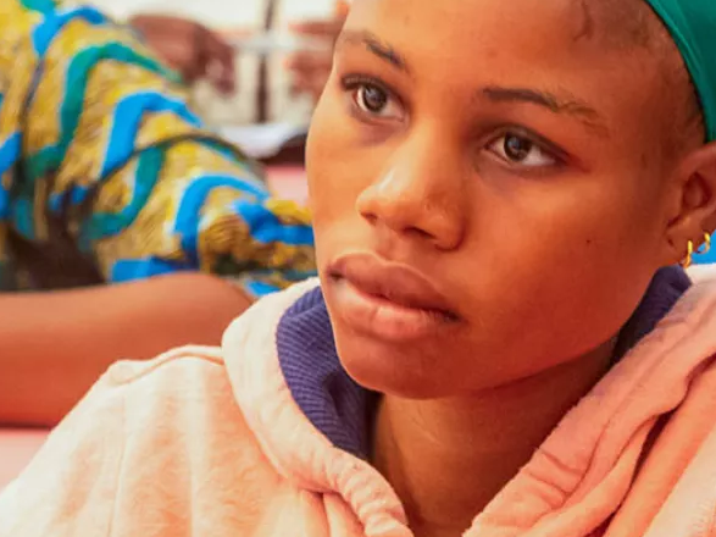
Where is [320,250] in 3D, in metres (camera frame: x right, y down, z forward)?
(-0.02, -0.01, 1.15)

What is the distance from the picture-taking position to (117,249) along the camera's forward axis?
213 cm

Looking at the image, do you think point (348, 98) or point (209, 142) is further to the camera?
point (209, 142)

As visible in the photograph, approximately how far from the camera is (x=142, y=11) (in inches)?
141

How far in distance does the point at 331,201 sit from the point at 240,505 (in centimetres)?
18

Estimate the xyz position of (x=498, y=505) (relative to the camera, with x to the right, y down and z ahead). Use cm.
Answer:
(7, 11, 117)

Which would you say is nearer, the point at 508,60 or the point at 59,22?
the point at 508,60

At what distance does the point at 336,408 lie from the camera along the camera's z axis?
4.06 feet

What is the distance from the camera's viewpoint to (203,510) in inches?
48.4

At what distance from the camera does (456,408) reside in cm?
121

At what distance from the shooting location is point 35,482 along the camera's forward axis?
128 cm

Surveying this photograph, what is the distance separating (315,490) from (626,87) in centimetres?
26

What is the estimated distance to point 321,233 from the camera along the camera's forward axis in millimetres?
1148

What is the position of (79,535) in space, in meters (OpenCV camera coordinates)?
(-0.14, 0.13, 1.25)

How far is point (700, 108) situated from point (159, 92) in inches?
42.5

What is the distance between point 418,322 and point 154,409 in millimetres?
200

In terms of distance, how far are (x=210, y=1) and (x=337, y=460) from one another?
7.96ft

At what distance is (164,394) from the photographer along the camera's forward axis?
126 cm

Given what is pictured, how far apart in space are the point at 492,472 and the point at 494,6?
0.82 feet

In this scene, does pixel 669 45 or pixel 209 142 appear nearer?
pixel 669 45

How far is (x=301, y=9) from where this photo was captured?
3495 millimetres
